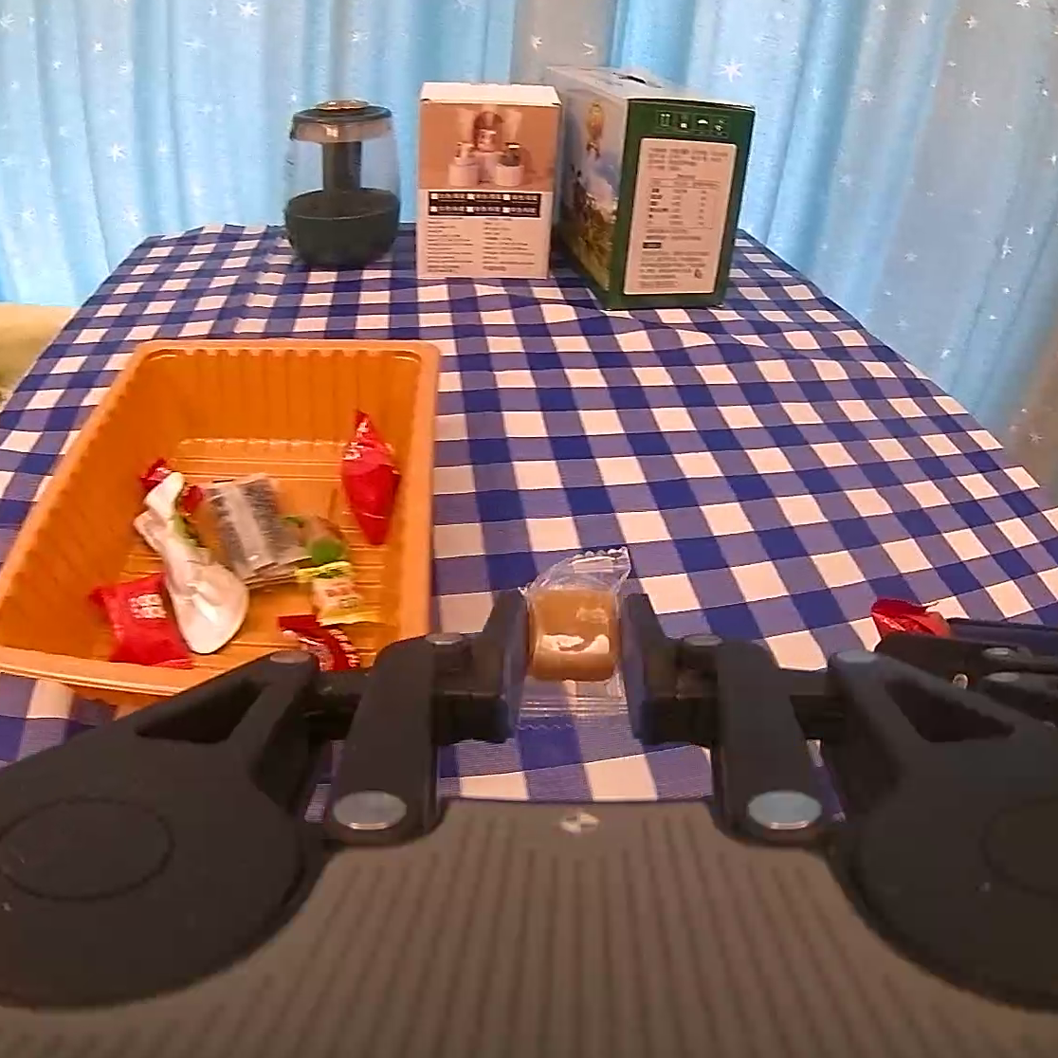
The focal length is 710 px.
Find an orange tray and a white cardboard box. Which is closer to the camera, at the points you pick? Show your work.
Orange tray: pixel (214, 407), depth ≈ 43.3 cm
White cardboard box: pixel (488, 141), depth ≈ 61.9 cm
Compare the depths: 43.3 < 61.9
Closer to the camera: orange tray
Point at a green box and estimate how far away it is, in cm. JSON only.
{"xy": [651, 167], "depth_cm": 58.5}
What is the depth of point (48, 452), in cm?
40.3
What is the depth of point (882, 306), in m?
1.013
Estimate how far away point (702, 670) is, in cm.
9.8
